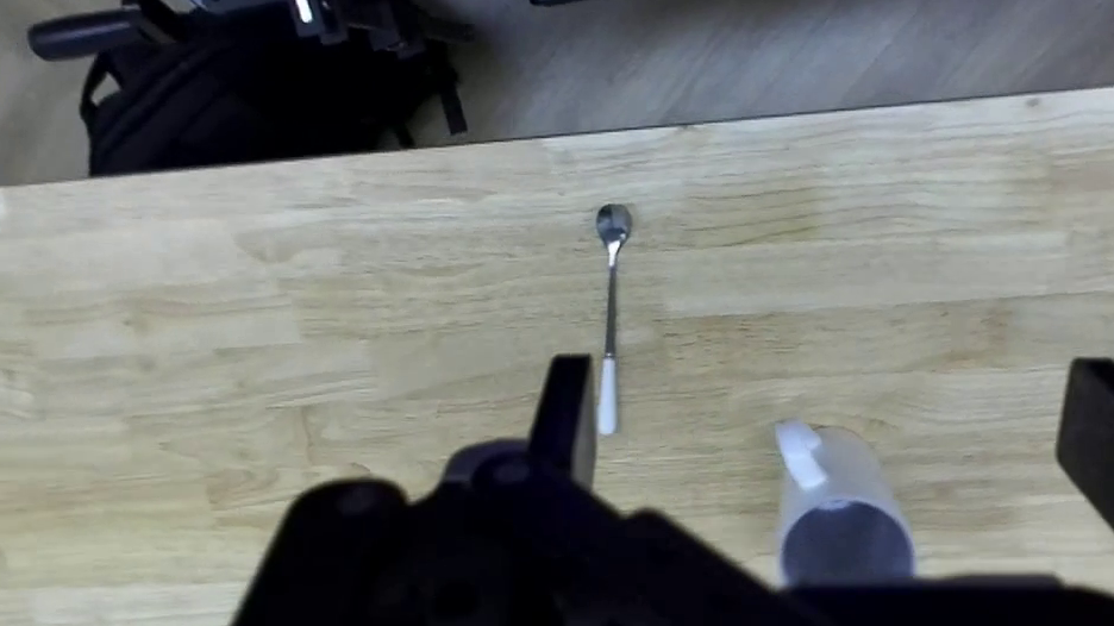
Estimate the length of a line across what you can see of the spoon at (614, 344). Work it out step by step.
Real size ≈ 17.4 cm
Opposite edges: (614, 204), (614, 432)
Apparent size = 432 − 204 = 228 px
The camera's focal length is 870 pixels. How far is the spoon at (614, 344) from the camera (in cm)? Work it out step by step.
Distance from the camera = focal length × real size ÷ apparent size = 870 × 17.4 ÷ 228 = 66.4 cm
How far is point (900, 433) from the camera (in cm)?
64.3
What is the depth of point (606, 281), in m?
0.637
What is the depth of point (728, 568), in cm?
9.0
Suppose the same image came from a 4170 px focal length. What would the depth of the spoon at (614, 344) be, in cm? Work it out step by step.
Distance from the camera = focal length × real size ÷ apparent size = 4170 × 17.4 ÷ 228 = 318.2 cm
